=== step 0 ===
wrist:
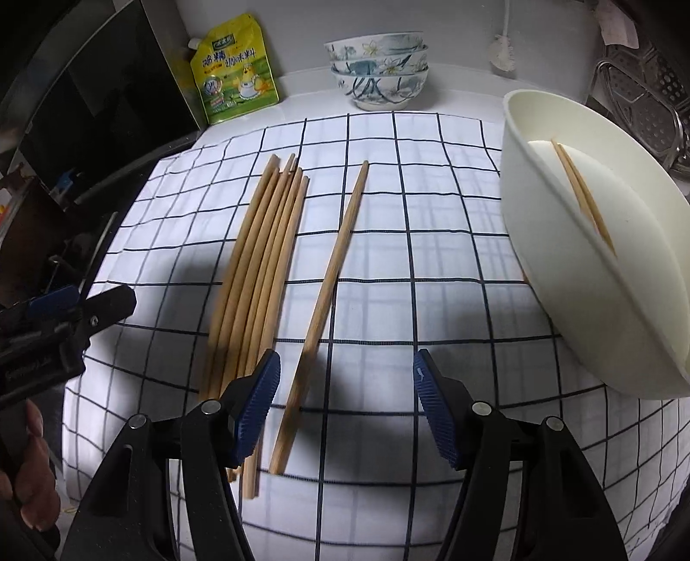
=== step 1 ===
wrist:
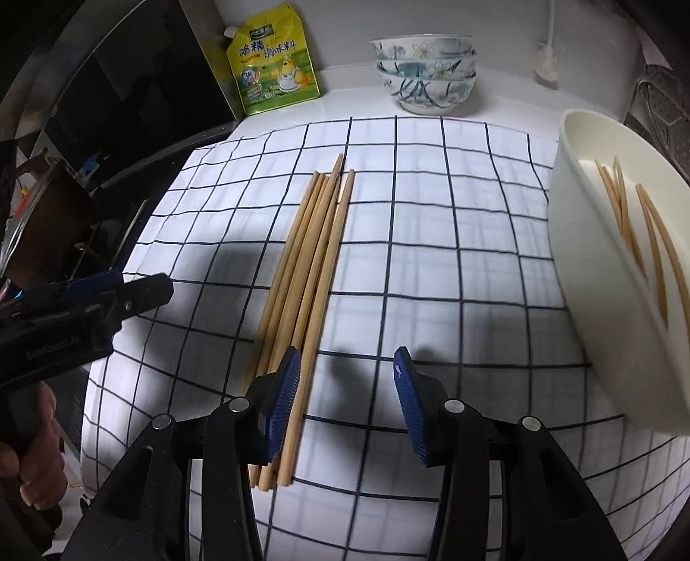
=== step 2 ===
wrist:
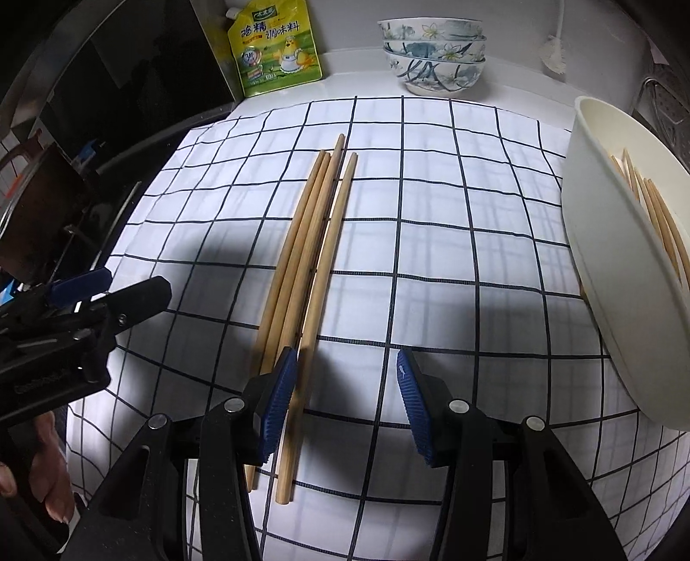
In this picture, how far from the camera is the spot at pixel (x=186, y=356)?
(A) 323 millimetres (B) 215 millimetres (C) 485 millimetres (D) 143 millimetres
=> (D) 143 millimetres
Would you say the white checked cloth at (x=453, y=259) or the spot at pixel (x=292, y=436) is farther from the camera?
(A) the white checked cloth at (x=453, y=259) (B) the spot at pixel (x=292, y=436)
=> (A) the white checked cloth at (x=453, y=259)
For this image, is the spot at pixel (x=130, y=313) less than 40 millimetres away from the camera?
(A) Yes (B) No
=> (B) No
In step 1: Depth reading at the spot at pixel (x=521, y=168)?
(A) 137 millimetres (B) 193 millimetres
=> (B) 193 millimetres
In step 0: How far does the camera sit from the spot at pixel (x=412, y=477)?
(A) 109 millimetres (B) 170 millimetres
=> (A) 109 millimetres
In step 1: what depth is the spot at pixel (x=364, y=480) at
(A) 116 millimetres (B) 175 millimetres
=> (A) 116 millimetres
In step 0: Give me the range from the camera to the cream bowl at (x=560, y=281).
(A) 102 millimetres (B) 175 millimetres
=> (A) 102 millimetres
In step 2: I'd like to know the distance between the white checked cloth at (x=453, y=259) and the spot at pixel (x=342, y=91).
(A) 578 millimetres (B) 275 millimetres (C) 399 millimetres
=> (B) 275 millimetres
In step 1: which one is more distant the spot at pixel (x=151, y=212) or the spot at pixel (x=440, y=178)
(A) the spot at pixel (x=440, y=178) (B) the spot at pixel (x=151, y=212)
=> (B) the spot at pixel (x=151, y=212)
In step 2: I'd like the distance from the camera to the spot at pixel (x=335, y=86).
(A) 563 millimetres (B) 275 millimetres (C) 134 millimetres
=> (B) 275 millimetres
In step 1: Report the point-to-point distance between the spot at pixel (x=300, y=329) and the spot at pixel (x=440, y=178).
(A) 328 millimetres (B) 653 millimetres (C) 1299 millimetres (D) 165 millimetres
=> (D) 165 millimetres
